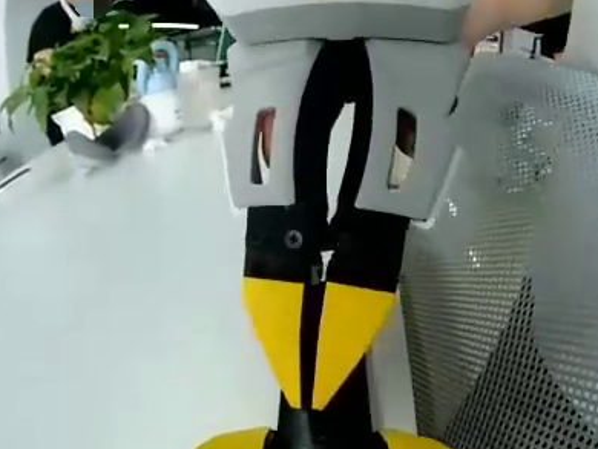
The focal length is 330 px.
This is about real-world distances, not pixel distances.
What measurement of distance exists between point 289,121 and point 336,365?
0.076 metres

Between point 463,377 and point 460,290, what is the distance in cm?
5.5

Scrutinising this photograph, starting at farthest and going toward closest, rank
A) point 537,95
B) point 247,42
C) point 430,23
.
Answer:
1. point 537,95
2. point 247,42
3. point 430,23

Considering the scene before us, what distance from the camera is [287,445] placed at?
92 mm

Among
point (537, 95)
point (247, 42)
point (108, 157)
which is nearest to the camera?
point (247, 42)

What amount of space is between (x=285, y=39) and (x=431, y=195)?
0.224 feet

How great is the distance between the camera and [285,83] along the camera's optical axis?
9.8 cm

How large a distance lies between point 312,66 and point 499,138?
15.5 centimetres

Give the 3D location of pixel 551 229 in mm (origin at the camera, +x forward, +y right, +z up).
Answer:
(135, 133, 3)

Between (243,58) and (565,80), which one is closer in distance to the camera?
(243,58)

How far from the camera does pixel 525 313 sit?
0.135 meters

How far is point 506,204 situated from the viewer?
16.8 cm

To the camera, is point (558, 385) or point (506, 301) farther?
point (506, 301)

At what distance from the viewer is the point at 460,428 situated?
0.426ft

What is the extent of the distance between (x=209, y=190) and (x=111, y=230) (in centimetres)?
11.5

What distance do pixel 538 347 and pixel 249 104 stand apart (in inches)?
6.54

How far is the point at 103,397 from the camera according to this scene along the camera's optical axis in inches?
5.28

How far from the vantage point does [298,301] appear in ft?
0.307

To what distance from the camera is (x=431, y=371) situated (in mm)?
168

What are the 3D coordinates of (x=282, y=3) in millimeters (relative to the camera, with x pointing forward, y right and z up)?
(78, -6, 64)

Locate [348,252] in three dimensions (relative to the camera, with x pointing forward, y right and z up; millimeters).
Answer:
(90, 14, -8)

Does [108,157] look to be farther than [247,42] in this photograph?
Yes

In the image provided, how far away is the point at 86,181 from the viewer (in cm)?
45.5
